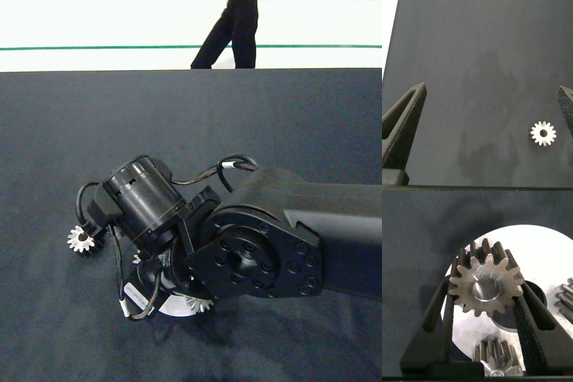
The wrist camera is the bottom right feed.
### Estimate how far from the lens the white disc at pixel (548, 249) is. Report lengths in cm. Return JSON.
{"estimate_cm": 14.1}

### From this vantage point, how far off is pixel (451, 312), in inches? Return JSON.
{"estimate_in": 3.6}

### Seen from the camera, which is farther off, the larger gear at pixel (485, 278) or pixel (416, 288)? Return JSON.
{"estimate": "pixel (416, 288)"}

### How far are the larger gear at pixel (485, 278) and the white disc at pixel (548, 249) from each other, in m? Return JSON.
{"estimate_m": 0.073}

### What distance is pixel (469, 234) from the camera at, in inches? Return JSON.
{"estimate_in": 5.6}

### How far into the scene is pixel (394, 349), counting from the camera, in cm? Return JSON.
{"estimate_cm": 17.6}

